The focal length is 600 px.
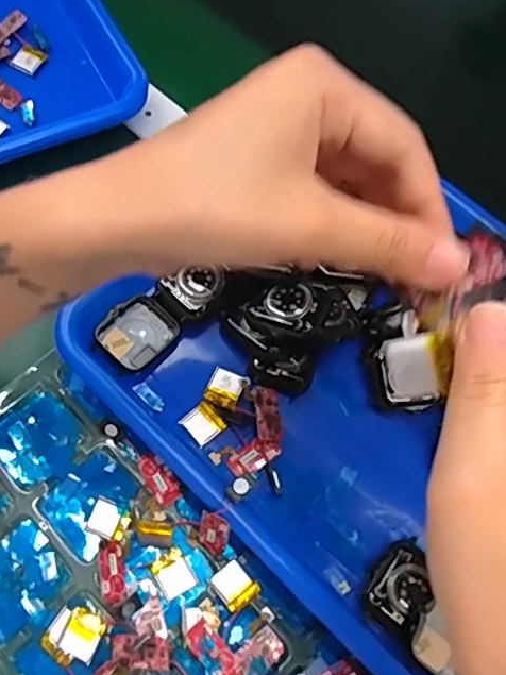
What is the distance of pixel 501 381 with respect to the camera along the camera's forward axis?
181 mm

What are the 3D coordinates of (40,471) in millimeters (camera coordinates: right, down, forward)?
(-118, 74, 309)

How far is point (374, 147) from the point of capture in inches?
7.94

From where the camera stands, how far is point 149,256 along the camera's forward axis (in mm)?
190

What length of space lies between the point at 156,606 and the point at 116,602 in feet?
0.069

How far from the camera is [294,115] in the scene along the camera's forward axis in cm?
18.3

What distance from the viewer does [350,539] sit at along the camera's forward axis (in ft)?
1.037

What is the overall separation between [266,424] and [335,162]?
149mm

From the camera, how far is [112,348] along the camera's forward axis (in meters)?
0.325

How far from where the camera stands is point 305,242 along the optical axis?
0.184m

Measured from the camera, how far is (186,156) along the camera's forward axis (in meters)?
0.180

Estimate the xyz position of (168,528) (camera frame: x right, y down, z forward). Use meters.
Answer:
(-0.045, 0.098, 0.297)

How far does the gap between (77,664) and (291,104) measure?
0.266 metres

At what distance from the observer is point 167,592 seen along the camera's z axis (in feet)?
0.964

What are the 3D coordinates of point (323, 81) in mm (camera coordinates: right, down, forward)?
(19, -77, 188)
